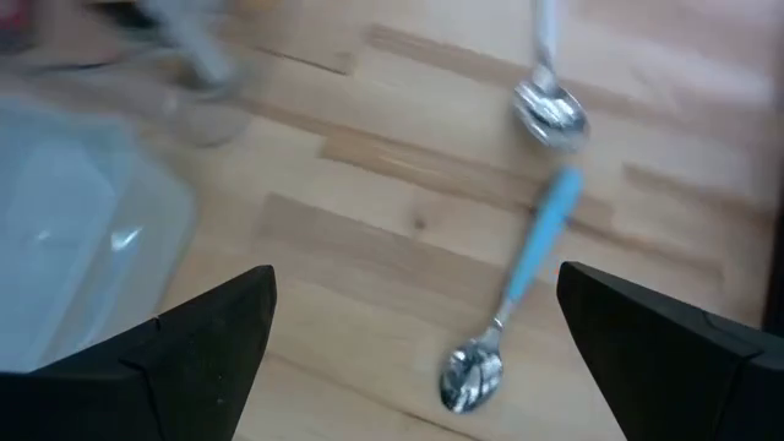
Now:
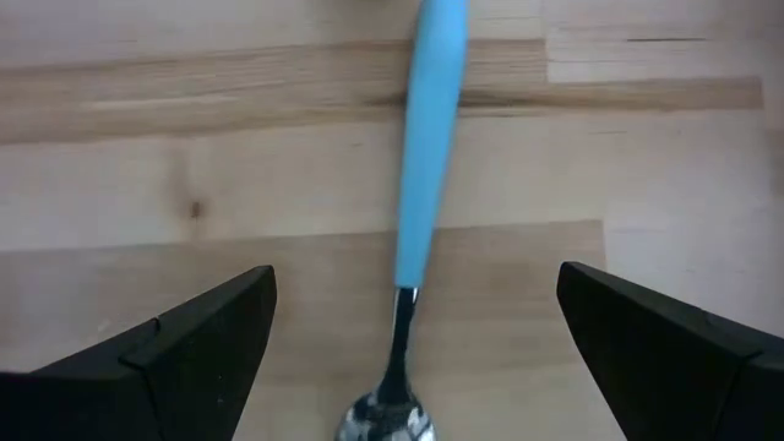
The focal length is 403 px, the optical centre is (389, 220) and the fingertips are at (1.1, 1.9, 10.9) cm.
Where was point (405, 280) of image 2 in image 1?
[513, 296]
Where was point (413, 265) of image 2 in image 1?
[517, 290]
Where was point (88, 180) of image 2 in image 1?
[374, 191]
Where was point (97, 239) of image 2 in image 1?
[367, 220]
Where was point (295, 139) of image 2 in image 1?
[476, 209]
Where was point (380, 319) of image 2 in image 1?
[489, 309]
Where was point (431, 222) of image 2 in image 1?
[534, 274]
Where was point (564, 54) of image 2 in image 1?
[622, 216]
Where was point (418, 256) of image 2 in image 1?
[520, 286]
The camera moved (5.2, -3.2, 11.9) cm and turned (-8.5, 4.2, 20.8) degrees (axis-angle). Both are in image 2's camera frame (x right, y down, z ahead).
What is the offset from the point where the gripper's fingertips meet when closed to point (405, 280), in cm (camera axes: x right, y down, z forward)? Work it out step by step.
In image 1: (513, 296)
Lens distortion: small
With the camera's turn undone = (513, 296) rotated by (8.5, -4.2, -20.8) degrees = (489, 194)
Disparity in y = 194 − 280 = -86 px
Pixels from centre = 194 − 220 = -26 px
Depth = (focal length × move down − pixels from centre × move ahead) ÷ disparity = (403 × (-3.2) − (-26) × 11.9) ÷ (-86) = (-1289.6 − (-309.4)) ÷ (-86) = -980.2 ÷ (-86) = 11.4 cm
Right of the camera = (x − centre x) × depth ÷ focal length = (405 − 389) × 11.4 ÷ 403 = 0.5 cm
Down from the camera = (y − centre y) × depth ÷ focal length = (280 − 220) × 11.4 ÷ 403 = 1.7 cm
Offset = (right, down, depth) − fingertips = (0.5, 1.7, 11.4) − (1.1, 1.9, 10.9) = (-0.6, -0.2, 0.5) cm
Would closing now pinch that exact spot? maybe
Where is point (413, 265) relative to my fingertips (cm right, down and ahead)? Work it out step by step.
In image 1: (517, 290)
Lens distortion: small
With the camera's turn undone = (517, 290) rotated by (8.5, -4.2, -20.8) degrees = (490, 187)
Disparity in y = 187 − 265 = -78 px
Pixels from centre = 187 − 220 = -33 px
Depth = (focal length × move down − pixels from centre × move ahead) ÷ disparity = (403 × (-3.2) − (-33) × 11.9) ÷ (-78) = (-1289.6 − (-392.7)) ÷ (-78) = -896.9 ÷ (-78) = 11.5 cm
Right of the camera = (x − centre x) × depth ÷ focal length = (413 − 389) × 11.5 ÷ 403 = 0.7 cm
Down from the camera = (y − centre y) × depth ÷ focal length = (265 − 220) × 11.5 ÷ 403 = 1.3 cm
Offset = (right, down, depth) − fingertips = (0.7, 1.3, 11.5) − (1.1, 1.9, 10.9) = (-0.4, -0.6, 0.6) cm
Would closing now pinch that exact spot? maybe
